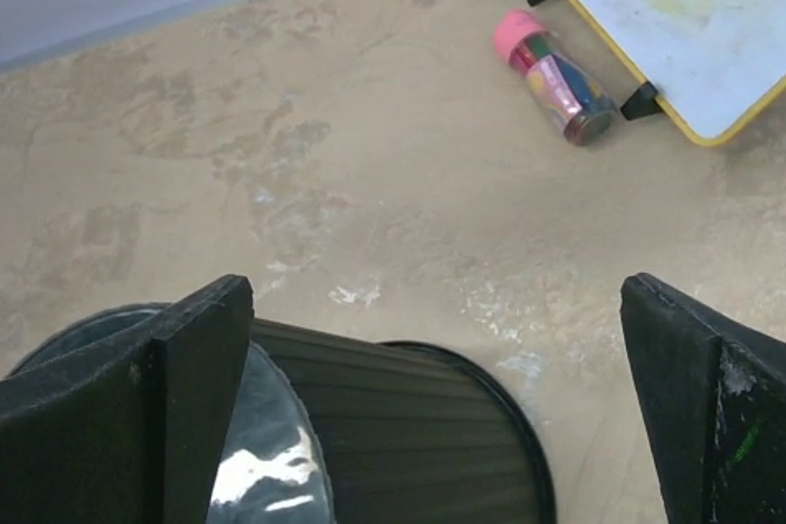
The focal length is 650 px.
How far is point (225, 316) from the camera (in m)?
0.132
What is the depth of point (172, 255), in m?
0.605
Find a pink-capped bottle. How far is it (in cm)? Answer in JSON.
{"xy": [573, 101], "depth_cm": 47.7}
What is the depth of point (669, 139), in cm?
49.2
